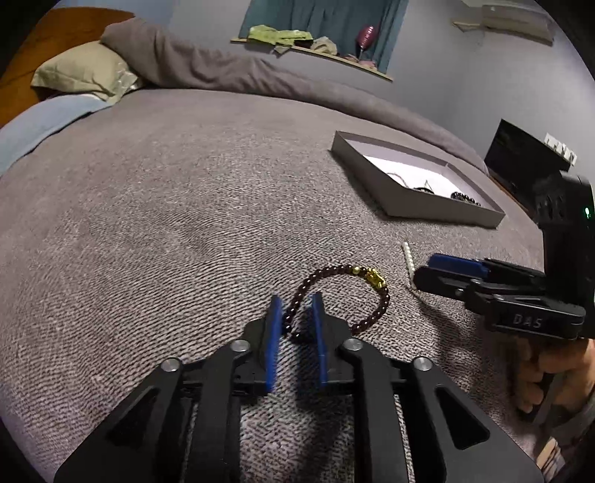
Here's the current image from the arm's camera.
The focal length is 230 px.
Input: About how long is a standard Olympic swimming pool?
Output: 50 metres
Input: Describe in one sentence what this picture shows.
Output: Black grippers with blue pads are held over a bed with a grey textured cover, where a dark beaded bracelet lies near a shallow grey box holding a few small items.
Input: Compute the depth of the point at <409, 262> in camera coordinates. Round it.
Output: approx. 18 cm
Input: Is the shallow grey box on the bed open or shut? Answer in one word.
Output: Open
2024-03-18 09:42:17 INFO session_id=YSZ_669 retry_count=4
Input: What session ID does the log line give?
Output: The session ID is YSZ_669.
